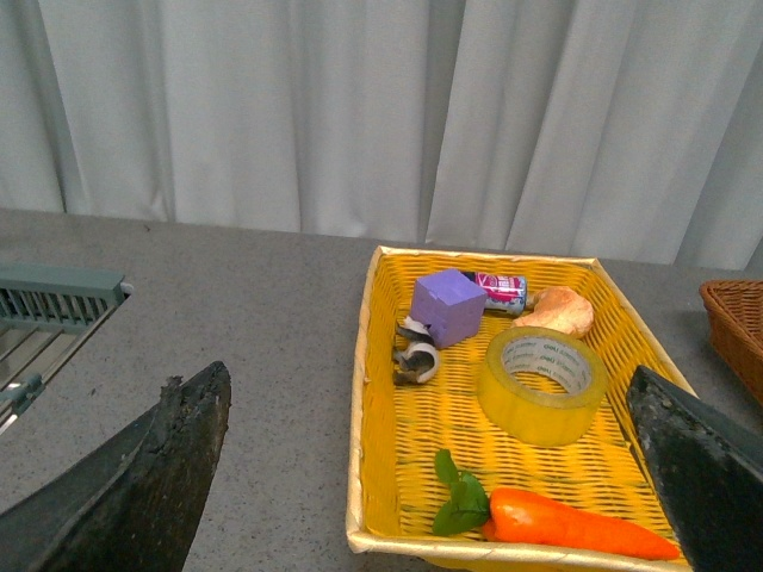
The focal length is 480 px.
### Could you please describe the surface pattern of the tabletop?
Grey with fine speckles

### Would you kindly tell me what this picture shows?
A yellow basket holding a toy carrot, a roll of tape, a purple block and a few other items sits on a grey surface in front of a pale curtain, with dark gripper fingers at the edges.

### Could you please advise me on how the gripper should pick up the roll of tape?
Grip it gently across its outer sides, or pinch one wall of the ring, and lift it straight up.

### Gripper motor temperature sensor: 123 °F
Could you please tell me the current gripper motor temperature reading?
The gripper motor temperature reading is 123 °F.

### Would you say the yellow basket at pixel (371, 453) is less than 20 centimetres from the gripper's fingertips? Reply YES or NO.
NO.

